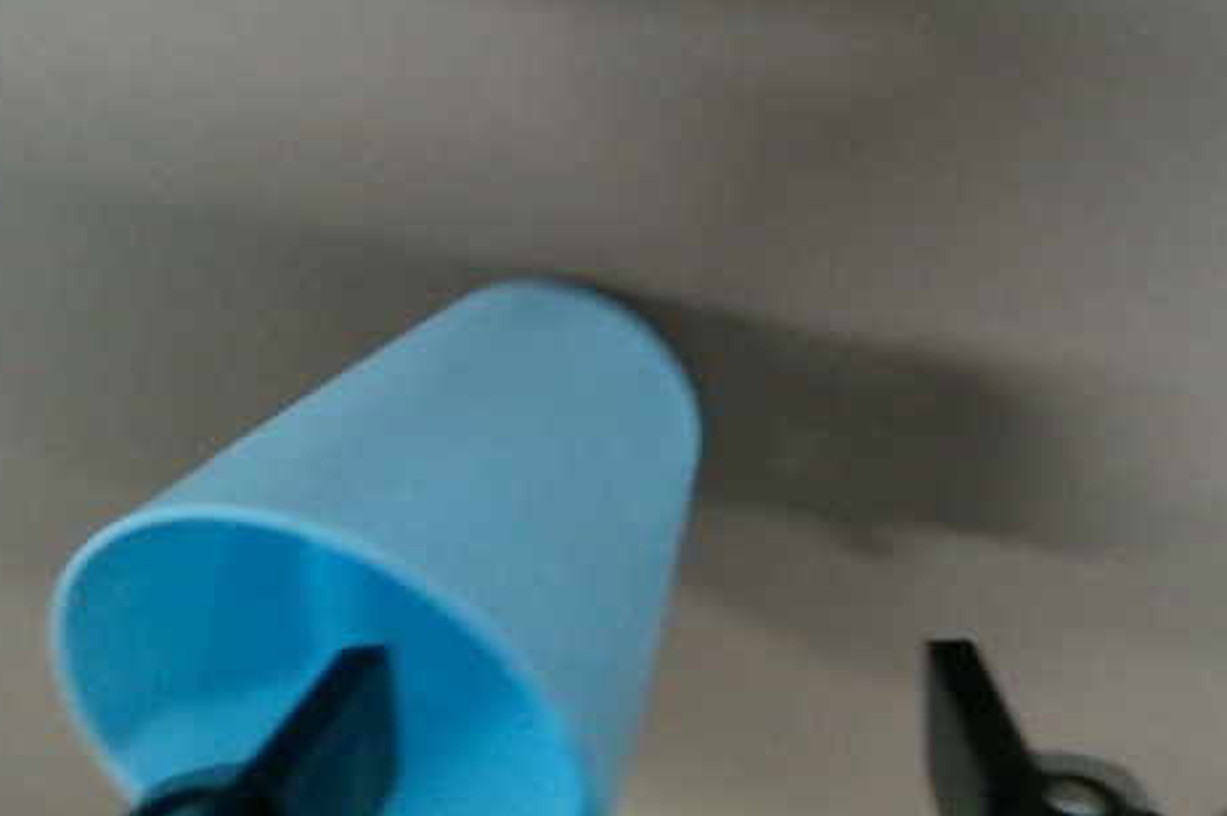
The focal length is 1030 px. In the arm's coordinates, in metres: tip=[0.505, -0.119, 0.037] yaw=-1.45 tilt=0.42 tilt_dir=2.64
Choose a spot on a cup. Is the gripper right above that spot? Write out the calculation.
Cup: at (467, 507)
Where the gripper would land: (662, 666)
Gap right in the picture ≈ -0.019 m
Gap up in the picture ≈ 0.043 m
Picture right, in the arm's axes = (cos(yaw), sin(yaw)) = (cos(-1.45), sin(-1.45)) = (0.121, -0.993)
Picture up, in the arm's axes = (-sin(yaw), cos(yaw)) = (0.993, 0.121)
Move = gap right × picture right + gap up × picture up = -0.019 × (0.121, -0.993) + 0.043 × (0.993, 0.121) = (0.040, 0.024) m
Target = tip + move = (0.505, -0.119) + (0.040, 0.024) = (0.545, -0.095) m
Distance to move = √(0.040² + 0.024²) = 0.047 m
Lined up (within 0.02 m)? 0.047 ≥ 0.02, so no
